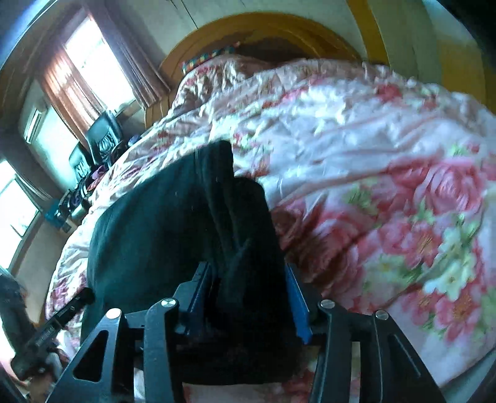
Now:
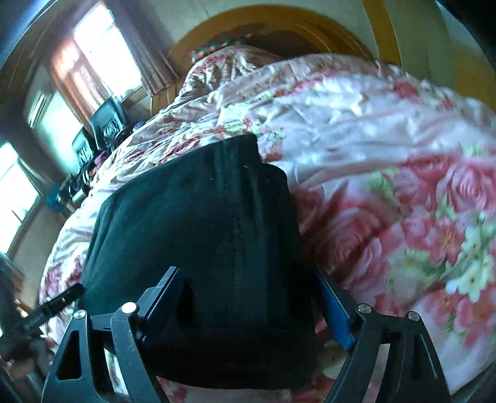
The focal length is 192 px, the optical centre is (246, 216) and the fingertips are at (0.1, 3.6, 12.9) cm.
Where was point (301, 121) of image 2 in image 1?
[287, 134]
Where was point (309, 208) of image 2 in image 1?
[292, 220]
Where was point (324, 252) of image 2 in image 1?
[305, 260]
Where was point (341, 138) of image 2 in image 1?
[324, 149]
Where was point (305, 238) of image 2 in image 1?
[289, 248]
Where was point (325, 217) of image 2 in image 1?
[306, 229]
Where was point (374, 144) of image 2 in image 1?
[356, 153]
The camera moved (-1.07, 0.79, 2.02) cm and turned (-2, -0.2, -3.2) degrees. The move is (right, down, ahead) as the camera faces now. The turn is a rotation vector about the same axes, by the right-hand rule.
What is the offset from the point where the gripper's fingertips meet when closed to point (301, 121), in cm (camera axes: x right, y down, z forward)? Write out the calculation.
Match in image 1: (287, 134)
Lens distortion: too large to triangulate
Depth by eye ~ 28.6 cm
Right of the camera ~ 9.3 cm
Down from the camera ~ -16.1 cm
From the fingertips = (right, down, depth) - fingertips = (9.3, -16.1, 28.6) - (0.1, 3.6, 12.9) = (9.2, -19.7, 15.7) cm
Between the fingers? no
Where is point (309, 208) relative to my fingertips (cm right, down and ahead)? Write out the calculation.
Match in image 1: (292, 220)
Lens distortion: too large to triangulate
Depth by eye ~ 16.9 cm
Right of the camera ~ 5.7 cm
Down from the camera ~ -0.8 cm
From the fingertips = (right, down, depth) - fingertips = (5.7, -0.8, 16.9) - (0.1, 3.6, 12.9) = (5.6, -4.4, 4.0) cm
Between the fingers? no
